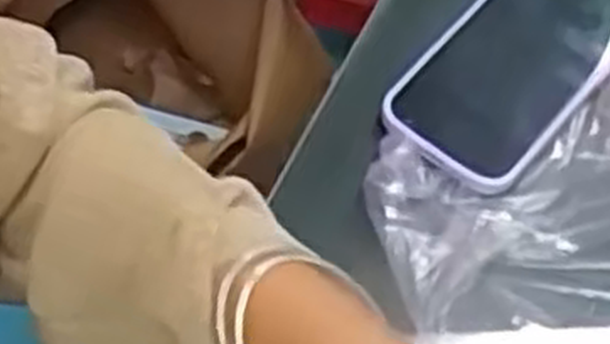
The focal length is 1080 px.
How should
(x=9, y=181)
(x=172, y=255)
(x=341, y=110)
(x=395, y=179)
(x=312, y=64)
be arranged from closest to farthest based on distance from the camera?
(x=172, y=255) → (x=9, y=181) → (x=395, y=179) → (x=341, y=110) → (x=312, y=64)

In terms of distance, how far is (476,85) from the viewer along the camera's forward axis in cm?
54.6

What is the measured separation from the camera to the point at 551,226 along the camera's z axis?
1.691ft

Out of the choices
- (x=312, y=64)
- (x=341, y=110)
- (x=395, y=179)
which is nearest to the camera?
(x=395, y=179)

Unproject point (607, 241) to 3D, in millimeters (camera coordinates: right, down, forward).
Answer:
(138, 32, 506)

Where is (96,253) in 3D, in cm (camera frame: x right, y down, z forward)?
(-7.2, 2.8, 36.9)

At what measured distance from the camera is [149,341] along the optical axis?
1.153ft

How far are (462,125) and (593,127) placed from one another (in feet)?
0.205

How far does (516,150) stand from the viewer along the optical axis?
52.8 centimetres

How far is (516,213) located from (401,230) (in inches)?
2.58

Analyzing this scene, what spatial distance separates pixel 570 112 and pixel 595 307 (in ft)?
0.343

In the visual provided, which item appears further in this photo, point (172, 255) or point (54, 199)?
point (54, 199)

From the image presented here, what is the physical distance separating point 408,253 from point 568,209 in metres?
0.084

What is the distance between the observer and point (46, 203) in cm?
38.2

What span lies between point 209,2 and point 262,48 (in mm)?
120

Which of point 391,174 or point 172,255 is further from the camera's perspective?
point 391,174

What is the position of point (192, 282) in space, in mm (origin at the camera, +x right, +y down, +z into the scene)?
(-35, 34, 336)

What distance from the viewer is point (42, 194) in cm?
38.2

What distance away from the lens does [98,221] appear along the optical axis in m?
0.370

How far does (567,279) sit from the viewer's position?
50.1 cm

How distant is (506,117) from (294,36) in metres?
0.624

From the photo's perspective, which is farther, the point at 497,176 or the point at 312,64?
the point at 312,64

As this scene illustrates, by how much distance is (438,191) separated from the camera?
0.522 metres
